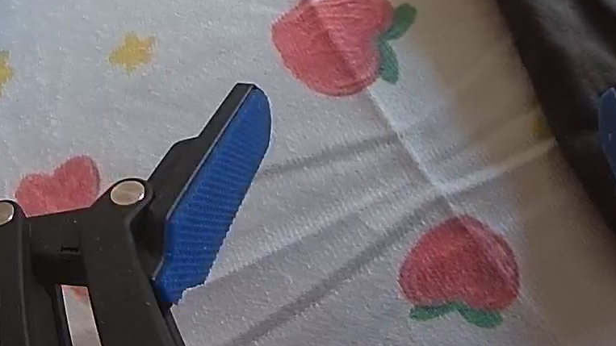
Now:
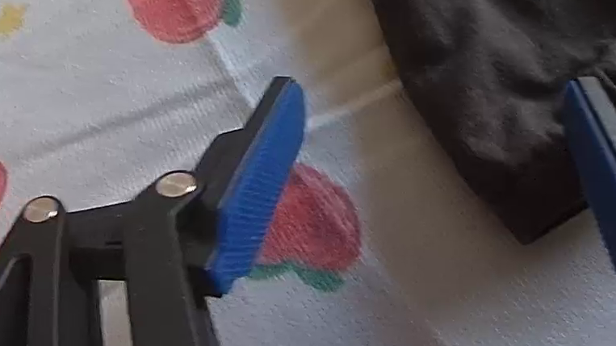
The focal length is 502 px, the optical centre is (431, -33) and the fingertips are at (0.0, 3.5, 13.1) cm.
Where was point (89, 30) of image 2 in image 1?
[232, 73]
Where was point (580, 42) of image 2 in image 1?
out of view
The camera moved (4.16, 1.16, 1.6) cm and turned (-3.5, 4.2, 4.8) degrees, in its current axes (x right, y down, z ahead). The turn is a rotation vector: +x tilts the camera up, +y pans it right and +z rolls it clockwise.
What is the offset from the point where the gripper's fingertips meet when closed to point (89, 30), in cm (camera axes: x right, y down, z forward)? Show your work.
In image 1: (232, 73)
Lens distortion: too large to triangulate
Depth ≈ 14.6 cm
Right of the camera ≈ -12.1 cm
Down from the camera ≈ 2.2 cm
From the fingertips = (right, down, depth) - fingertips = (-12.1, 2.2, 14.6) - (0.0, 3.5, 13.1) = (-12.1, -1.3, 1.5) cm
Between the fingers? no
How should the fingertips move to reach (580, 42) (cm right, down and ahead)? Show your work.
In image 1: out of view, so can't triangulate
Depth ≈ 15.0 cm
Right of the camera ≈ 4.6 cm
Down from the camera ≈ 2.3 cm
From the fingertips = (right, down, depth) - fingertips = (4.6, 2.3, 15.0) - (0.0, 3.5, 13.1) = (4.6, -1.2, 1.9) cm
Between the fingers? no
